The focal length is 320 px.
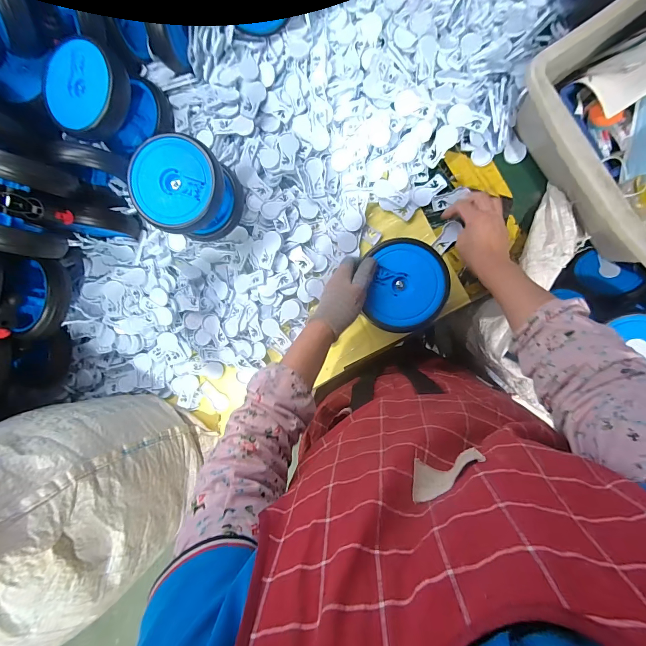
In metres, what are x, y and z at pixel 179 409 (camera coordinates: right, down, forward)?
(-0.274, 0.166, 0.613)

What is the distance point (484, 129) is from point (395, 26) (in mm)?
221

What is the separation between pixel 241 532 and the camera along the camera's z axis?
27.4cm

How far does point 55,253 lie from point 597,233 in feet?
2.696

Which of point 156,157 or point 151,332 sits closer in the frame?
point 156,157

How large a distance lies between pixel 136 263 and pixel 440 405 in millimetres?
559

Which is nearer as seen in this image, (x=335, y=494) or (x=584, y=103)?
(x=335, y=494)

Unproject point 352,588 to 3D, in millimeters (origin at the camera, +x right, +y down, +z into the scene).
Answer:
(17, 148, 178)

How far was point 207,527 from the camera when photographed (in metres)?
0.280

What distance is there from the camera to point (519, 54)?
49.5 centimetres

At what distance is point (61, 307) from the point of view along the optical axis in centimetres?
50.5

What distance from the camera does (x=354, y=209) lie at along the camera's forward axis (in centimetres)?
55.1

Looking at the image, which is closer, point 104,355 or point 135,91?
point 135,91

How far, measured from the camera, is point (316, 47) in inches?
20.65

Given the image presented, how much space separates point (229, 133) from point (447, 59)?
37.8 cm

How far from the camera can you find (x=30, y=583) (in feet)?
1.217

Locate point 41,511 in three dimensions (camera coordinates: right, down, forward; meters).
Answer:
(-0.321, 0.215, 0.366)

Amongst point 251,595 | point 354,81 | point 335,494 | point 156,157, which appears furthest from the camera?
point 354,81

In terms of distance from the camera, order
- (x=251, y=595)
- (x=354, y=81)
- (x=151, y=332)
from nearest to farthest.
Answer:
(x=251, y=595), (x=354, y=81), (x=151, y=332)

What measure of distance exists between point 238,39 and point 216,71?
0.060 meters

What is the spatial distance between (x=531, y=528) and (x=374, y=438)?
0.140 metres

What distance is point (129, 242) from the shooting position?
0.577 m

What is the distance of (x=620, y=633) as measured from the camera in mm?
129
